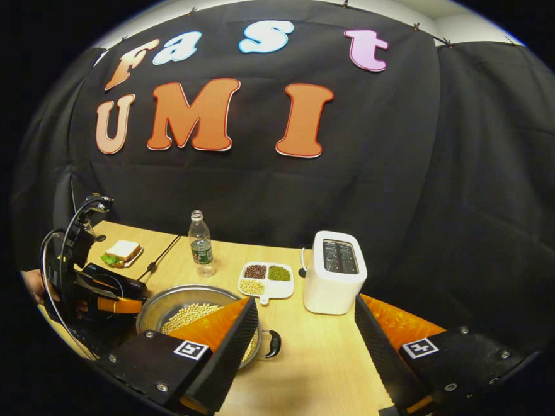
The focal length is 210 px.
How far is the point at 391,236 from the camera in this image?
2.503 feet

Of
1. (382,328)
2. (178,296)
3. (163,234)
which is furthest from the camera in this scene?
(163,234)

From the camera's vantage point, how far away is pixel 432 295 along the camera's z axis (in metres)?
0.578

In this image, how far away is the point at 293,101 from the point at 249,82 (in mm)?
166

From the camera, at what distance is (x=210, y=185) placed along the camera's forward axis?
2.315ft

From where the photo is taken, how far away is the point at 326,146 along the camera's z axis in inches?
25.43

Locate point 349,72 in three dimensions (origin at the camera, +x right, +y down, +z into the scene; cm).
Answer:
(22.3, -53.2, 53.2)

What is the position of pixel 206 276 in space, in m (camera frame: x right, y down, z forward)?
(-0.208, 0.215, 0.539)

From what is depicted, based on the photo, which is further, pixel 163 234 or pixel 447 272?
pixel 163 234

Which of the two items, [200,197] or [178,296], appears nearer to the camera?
[178,296]

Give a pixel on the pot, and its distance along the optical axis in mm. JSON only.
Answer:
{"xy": [165, 299], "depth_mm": 364}

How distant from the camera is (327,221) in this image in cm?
76.4

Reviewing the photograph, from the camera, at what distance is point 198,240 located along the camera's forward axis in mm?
490

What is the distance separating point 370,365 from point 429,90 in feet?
3.262

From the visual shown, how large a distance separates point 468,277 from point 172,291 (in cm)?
89.5

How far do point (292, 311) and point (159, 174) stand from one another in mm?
684

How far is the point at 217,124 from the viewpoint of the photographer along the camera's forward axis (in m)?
0.617

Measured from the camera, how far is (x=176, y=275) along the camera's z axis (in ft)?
1.722
